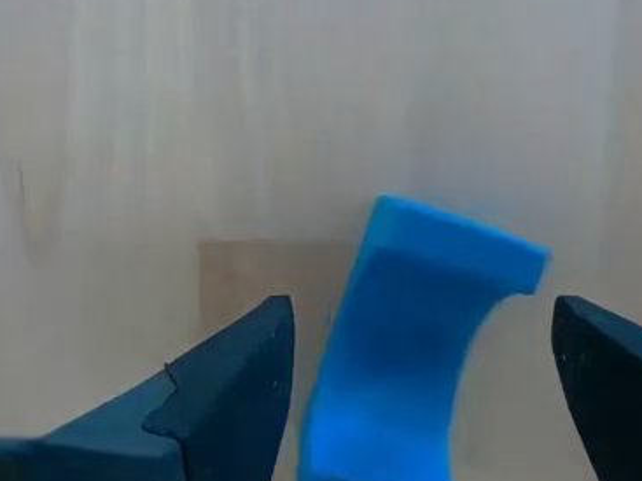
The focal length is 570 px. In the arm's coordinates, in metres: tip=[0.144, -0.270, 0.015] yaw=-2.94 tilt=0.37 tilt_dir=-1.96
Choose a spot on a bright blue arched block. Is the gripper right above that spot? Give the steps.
Bright blue arched block: pixel (401, 341)
Going straight down, the gripper lands at: (405, 318)
Error right in the picture ≈ 0.000 m
Error up in the picture ≈ -0.005 m
Picture right, in the arm's axes = (cos(yaw), sin(yaw)) = (cos(-2.94), sin(-2.94)) = (-0.980, -0.200)
Picture up, in the arm's axes = (-sin(yaw), cos(yaw)) = (0.200, -0.980)
Move = error right × picture right + error up × picture up = 0.000 × (-0.980, -0.200) + (-0.005) × (0.200, -0.980) = (-0.001, 0.005) m
Goal = tip + move = (0.144, -0.270) + (-0.001, 0.005) = (0.143, -0.265) m
Length of the move = √((-0.001)² + 0.005²) = 0.005 m
Lined up (within 0.02 m)? 0.005 < 0.02, so yes
